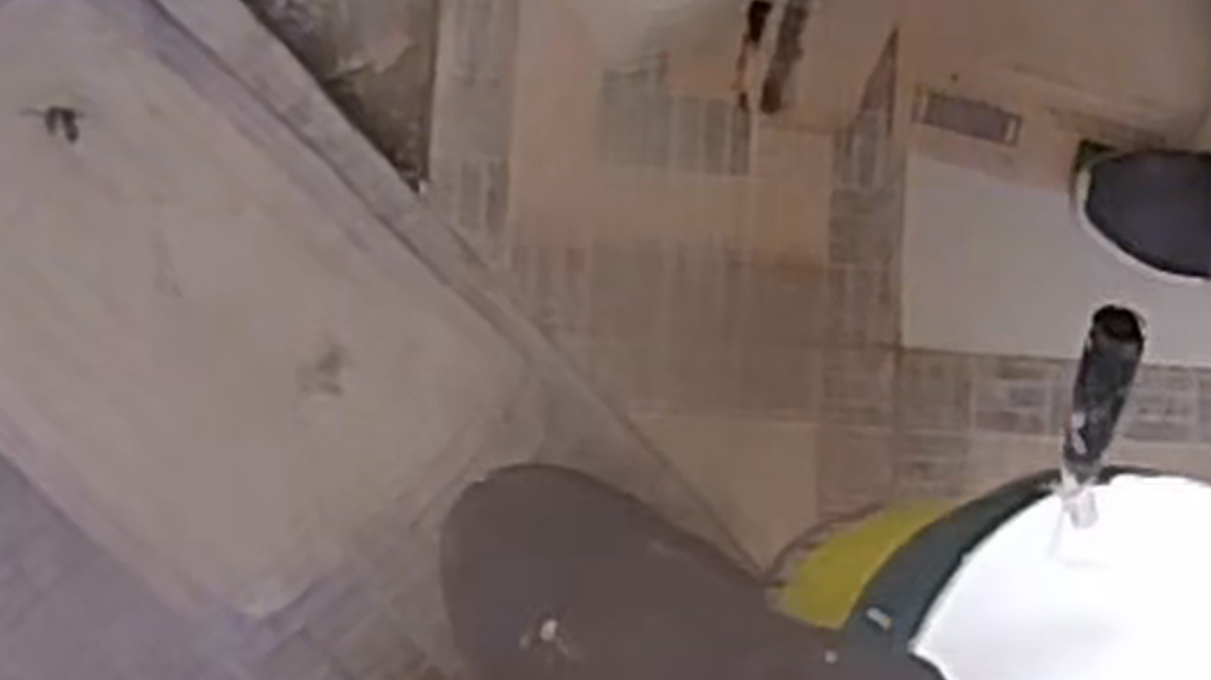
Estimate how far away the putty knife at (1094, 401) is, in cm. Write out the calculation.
Opposite edges: (1126, 307), (1065, 515)
Real span across the view ~ 10.6 cm
Span in pixels = sqrt((1126 - 1065)**2 + (515 - 307)**2) = 217 px
Focal length ~ 1820 px
Distance = focal length * real span / span in pixels = 1820 * 10.6 / 217 = 88.9 cm
